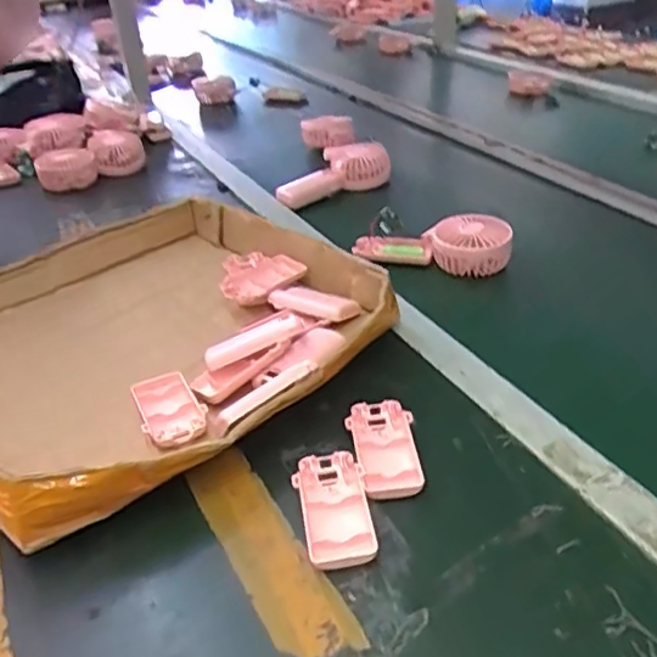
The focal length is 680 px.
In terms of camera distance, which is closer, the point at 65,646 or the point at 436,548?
the point at 65,646

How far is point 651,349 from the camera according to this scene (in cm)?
90.0

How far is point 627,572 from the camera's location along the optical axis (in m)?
0.439

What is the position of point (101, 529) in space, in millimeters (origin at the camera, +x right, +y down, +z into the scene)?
(-160, 142, 482)

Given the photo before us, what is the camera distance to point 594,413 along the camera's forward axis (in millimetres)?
878

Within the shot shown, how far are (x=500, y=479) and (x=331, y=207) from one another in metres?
0.630

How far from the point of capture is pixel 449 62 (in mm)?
1927

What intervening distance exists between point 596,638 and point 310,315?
387mm

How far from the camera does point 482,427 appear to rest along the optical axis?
564mm

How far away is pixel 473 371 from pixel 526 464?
121 mm

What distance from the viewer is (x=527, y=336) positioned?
2.743 feet

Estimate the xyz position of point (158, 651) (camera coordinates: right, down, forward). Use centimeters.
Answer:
(-10.3, 19.6, 41.5)

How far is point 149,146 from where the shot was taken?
1.359 meters

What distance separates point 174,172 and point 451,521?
88.0cm

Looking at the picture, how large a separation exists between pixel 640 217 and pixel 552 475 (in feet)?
1.863

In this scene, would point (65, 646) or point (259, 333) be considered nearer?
point (65, 646)

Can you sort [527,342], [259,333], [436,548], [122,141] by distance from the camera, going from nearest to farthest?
1. [436,548]
2. [259,333]
3. [527,342]
4. [122,141]

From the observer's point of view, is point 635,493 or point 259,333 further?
point 259,333

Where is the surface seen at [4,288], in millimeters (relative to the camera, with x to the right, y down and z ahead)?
(-357, -43, 752)

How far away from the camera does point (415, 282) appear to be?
84.4 centimetres

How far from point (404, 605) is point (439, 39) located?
1794 millimetres

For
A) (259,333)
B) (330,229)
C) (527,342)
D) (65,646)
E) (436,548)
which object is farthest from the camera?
(330,229)

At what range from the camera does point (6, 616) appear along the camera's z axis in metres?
0.433
